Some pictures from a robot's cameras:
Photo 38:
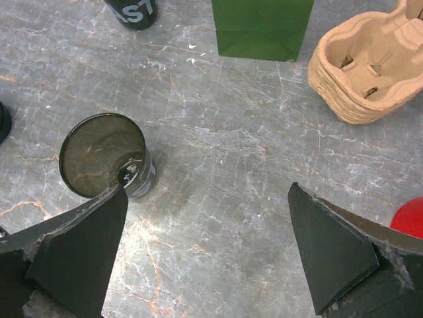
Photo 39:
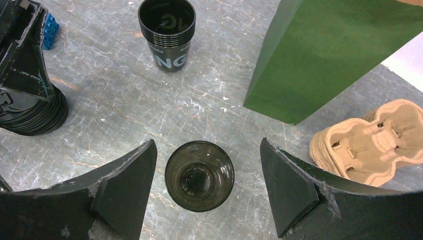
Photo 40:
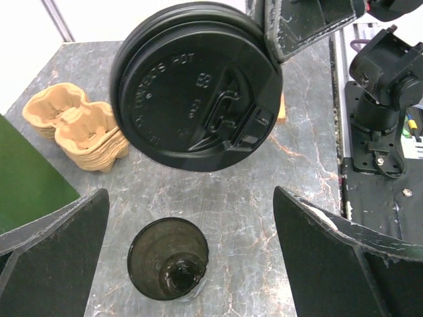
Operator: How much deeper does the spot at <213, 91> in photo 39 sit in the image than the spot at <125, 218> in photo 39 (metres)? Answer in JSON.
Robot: {"answer_m": 0.334}
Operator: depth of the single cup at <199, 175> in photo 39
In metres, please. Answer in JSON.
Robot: {"answer_m": 0.360}
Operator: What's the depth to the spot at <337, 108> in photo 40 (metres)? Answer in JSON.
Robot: {"answer_m": 0.522}
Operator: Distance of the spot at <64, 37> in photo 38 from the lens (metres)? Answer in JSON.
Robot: {"answer_m": 0.449}
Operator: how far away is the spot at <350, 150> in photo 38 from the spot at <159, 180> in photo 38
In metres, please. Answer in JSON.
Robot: {"answer_m": 0.239}
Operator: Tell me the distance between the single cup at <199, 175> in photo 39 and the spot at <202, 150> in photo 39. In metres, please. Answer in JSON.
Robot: {"answer_m": 0.073}
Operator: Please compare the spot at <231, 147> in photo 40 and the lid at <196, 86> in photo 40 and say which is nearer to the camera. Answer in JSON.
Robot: {"answer": "lid at <196, 86> in photo 40"}
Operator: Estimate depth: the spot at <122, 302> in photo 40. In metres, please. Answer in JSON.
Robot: {"answer_m": 0.361}
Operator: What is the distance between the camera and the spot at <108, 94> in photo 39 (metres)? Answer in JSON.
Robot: {"answer_m": 0.397}
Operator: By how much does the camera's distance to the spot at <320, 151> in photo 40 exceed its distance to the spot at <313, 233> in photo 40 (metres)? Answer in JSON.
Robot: {"answer_m": 0.368}
